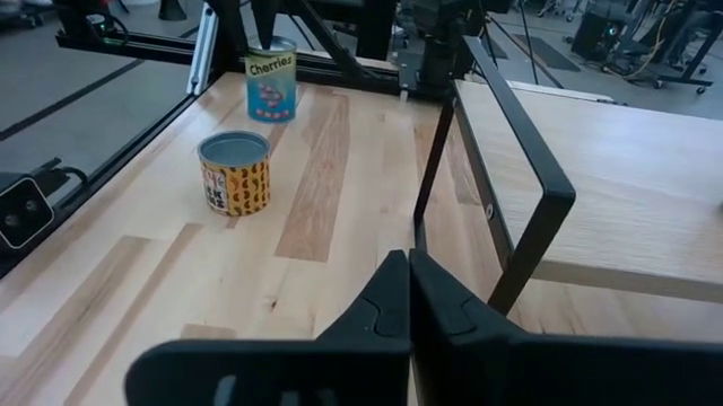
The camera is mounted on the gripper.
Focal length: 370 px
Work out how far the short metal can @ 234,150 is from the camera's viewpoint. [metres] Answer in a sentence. Seen from the camera, the short metal can @ 234,150 lies at a depth of 0.363 metres.
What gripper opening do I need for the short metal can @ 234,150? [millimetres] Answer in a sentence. The short metal can @ 234,150 is approximately 59 millimetres in width.
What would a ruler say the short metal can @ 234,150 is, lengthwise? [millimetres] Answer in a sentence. The maximum extent of the short metal can @ 234,150 is roughly 87 millimetres.
